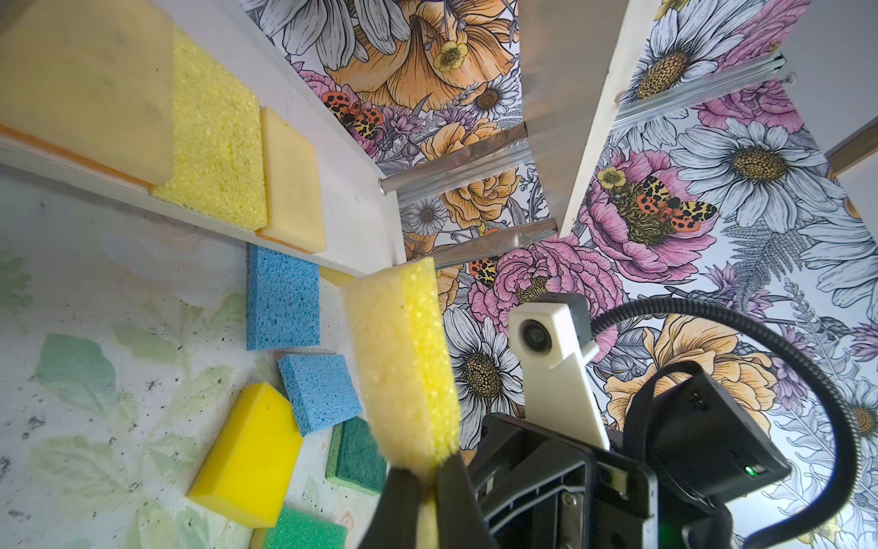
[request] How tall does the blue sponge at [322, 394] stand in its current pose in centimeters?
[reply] Around 4.2 centimeters.
